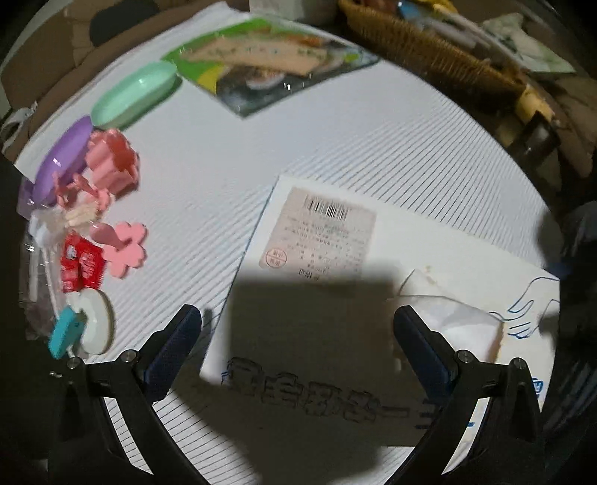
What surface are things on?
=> A white table with thin stripes
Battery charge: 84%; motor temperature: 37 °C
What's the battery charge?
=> The battery charge is 84%.
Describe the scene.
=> A dark gripper reaches over a cluttered table, casting a shadow on a flat white item with a printed label. Small colourful plastic items sit along the left side, including oval dishes and pink flower shapes. A green package and a wicker basket are towards the back.
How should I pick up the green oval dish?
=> Grip it gently by the rim so the thin-looking dish doesn't bend or slip.
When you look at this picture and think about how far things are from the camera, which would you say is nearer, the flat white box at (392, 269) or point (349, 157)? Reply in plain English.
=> Measured from the camera, the closer of the flat white box at (392, 269) and point (349, 157) is the flat white box at (392, 269).
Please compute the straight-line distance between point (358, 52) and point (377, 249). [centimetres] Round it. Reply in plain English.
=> Between point (358, 52) and point (377, 249), the distance is 28 centimetres.
